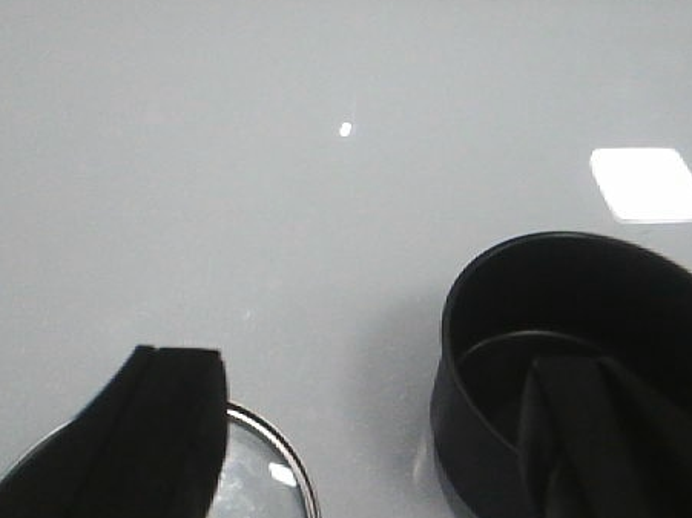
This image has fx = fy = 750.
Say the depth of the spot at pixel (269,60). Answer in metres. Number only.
0.713
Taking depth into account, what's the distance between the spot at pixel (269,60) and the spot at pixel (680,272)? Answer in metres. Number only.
0.441
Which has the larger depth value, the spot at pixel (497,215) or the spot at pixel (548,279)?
spot at pixel (497,215)
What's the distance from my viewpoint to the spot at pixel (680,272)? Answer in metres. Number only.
0.417
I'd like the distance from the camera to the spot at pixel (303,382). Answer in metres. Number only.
0.464
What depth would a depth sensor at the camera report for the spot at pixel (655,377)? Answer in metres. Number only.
0.453
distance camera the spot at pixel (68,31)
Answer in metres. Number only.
0.717
